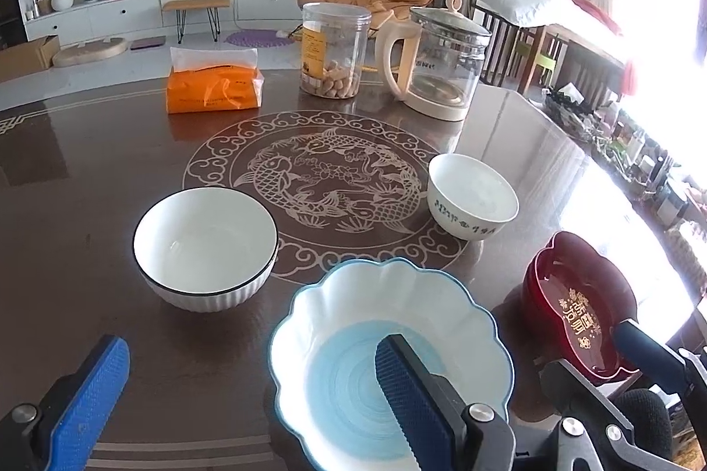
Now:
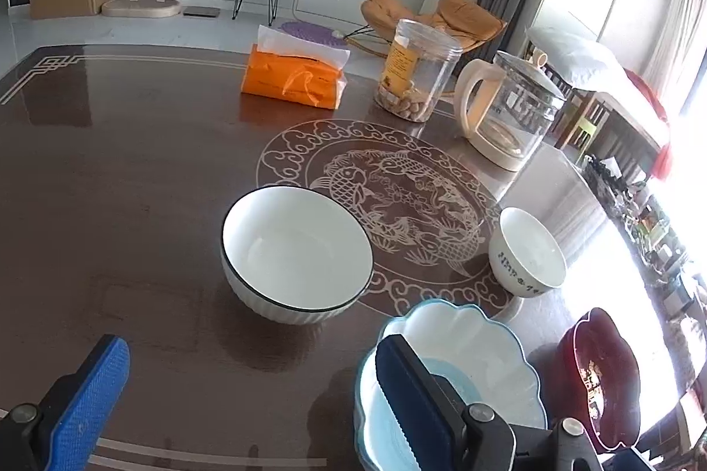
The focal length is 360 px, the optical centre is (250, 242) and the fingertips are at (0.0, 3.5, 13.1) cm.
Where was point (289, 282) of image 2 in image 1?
[201, 273]
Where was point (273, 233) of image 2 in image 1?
[187, 235]
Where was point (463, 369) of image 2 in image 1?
[410, 326]
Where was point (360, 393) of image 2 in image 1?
[272, 362]
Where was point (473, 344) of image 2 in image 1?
[413, 298]
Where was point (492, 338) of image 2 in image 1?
[432, 287]
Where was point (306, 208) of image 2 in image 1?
[213, 205]
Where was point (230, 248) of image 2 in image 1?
[146, 257]
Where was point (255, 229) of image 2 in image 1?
[170, 234]
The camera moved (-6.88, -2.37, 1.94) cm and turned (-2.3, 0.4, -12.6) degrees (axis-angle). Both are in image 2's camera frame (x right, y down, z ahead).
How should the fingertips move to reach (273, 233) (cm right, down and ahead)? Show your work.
In image 1: (187, 235)
Lens distortion: small
With the camera's turn undone = (187, 235) rotated by (2.3, -0.4, 12.6) degrees = (189, 207)
Disparity in x = 189 - 273 = -84 px
Pixels from centre = 189 - 250 = -61 px
Depth = (focal length · move right - pixels from centre · move ahead) / disparity = (360 · (-6.88) - (-61) · 1.94) / (-84) = (-2476.8 - (-118.34)) / (-84) = -2358.46 / (-84) = 28.1 cm
Right of the camera = (x - centre x) · depth / focal length = (273 - 250) · 28.1 / 360 = 1.8 cm
Down from the camera = (y - centre y) · depth / focal length = (233 - 242) · 28.1 / 360 = -0.7 cm
Offset = (right, down, depth) - fingertips = (1.8, -0.7, 28.1) - (0.0, 3.5, 13.1) = (1.8, -4.2, 15.0) cm
Between the fingers? no
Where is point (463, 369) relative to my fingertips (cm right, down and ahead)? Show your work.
In image 1: (410, 326)
Lens distortion: too large to triangulate
Depth by eye ≈ 25.0 cm
Right of the camera ≈ 17.8 cm
Down from the camera ≈ 10.7 cm
Offset = (right, down, depth) - fingertips = (17.8, 10.7, 25.0) - (0.0, 3.5, 13.1) = (17.8, 7.2, 11.9) cm
Between the fingers? no
